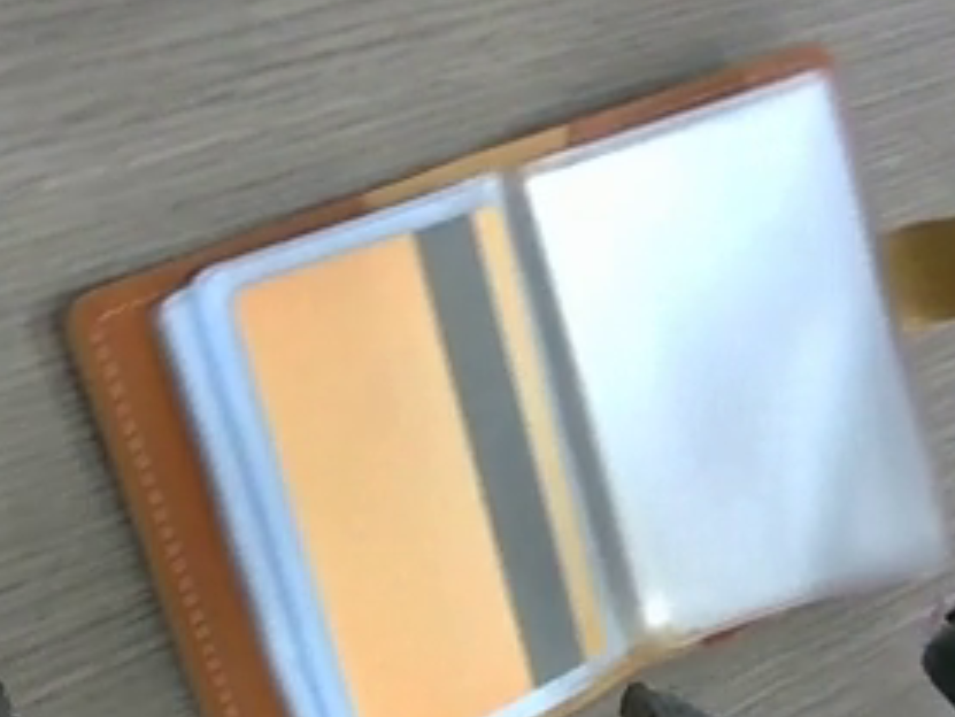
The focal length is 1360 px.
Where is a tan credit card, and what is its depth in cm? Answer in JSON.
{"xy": [394, 353], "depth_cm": 22.5}
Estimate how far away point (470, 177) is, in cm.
23.6
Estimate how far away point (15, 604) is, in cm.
20.8
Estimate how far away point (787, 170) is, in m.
0.249
